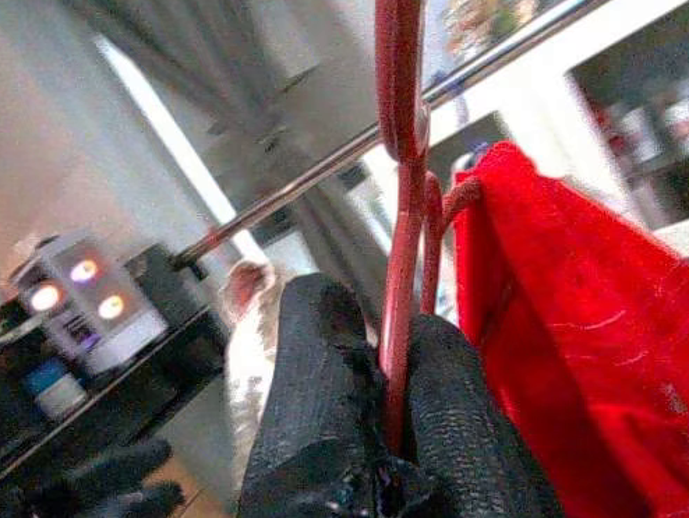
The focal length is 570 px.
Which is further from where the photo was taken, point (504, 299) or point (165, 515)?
point (165, 515)

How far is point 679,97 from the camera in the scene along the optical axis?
86.3 centimetres

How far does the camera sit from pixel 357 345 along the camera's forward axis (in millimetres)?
72

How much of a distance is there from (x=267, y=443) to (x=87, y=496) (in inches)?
10.46

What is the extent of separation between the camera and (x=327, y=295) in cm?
8.2

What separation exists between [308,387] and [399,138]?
0.032 metres

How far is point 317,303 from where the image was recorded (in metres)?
0.079

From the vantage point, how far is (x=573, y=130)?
2.981 feet

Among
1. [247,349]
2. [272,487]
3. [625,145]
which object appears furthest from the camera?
[625,145]

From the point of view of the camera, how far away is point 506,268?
17.2 centimetres

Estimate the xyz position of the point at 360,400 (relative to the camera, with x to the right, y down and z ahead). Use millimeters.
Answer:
(2, 16, 63)

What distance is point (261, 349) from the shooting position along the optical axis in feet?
2.227

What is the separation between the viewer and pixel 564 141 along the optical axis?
0.922 metres

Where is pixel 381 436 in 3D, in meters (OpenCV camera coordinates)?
(0.004, 0.020, 0.062)

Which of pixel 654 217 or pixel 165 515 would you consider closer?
pixel 165 515

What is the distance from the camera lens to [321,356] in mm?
69

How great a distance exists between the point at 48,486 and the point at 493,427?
0.937 ft

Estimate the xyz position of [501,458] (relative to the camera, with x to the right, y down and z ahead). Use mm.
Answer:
(17, 22, 60)

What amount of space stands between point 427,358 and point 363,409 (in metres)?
0.016

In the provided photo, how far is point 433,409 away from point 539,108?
939 mm

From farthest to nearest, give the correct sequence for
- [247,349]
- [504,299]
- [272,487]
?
[247,349] > [504,299] > [272,487]

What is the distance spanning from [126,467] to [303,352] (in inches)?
10.98

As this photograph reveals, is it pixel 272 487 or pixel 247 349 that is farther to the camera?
pixel 247 349
